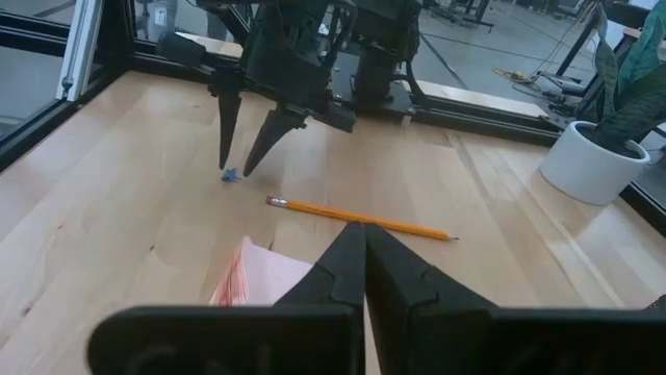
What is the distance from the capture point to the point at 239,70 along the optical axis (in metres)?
0.293

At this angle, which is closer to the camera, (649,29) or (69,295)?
(69,295)

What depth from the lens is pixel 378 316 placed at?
85 mm

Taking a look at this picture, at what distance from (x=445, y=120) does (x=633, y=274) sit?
0.967ft

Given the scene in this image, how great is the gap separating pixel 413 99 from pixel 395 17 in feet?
0.477

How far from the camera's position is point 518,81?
348.4cm

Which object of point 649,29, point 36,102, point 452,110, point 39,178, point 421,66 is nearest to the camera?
point 39,178

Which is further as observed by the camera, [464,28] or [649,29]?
[464,28]

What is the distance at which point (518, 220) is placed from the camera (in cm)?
38.2

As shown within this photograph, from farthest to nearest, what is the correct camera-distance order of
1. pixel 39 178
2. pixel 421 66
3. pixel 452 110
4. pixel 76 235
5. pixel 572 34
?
pixel 572 34
pixel 421 66
pixel 452 110
pixel 39 178
pixel 76 235

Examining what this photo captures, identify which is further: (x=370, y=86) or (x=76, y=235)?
(x=370, y=86)

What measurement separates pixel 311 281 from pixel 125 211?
0.267 meters

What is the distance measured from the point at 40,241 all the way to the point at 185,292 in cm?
11.3

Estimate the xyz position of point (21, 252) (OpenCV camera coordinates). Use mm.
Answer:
(-214, 46, 232)

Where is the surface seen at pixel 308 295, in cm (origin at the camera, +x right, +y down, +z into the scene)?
(-0.4, 2.0, 6.2)

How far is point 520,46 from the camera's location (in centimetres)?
443.5

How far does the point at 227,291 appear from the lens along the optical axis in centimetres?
22.1

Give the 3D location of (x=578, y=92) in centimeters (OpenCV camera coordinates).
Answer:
(251.0, -95.1, 339.9)

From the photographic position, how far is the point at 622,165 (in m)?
0.407

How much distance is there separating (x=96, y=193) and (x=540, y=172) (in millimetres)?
539

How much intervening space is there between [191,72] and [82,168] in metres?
0.221

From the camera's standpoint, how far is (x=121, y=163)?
1.051 ft

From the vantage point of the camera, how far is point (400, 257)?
0.256 ft
